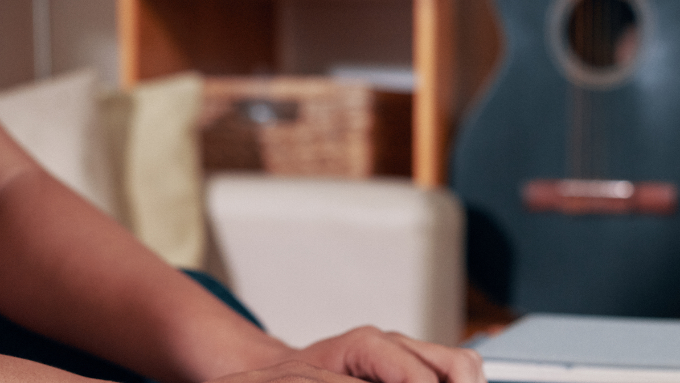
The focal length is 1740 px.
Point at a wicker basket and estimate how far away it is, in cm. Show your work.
Position in the image: (304, 126)
Opposite edges: (200, 119), (410, 134)
Size in pixels = √((410 - 200)² + (134 - 119)²) = 211 px
Real size ≈ 27.3 cm
Distance = focal length · real size / size in pixels = 1740 · 27.3 / 211 = 225.1 cm
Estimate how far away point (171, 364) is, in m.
0.99
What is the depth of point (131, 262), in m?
1.03
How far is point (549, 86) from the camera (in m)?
2.12
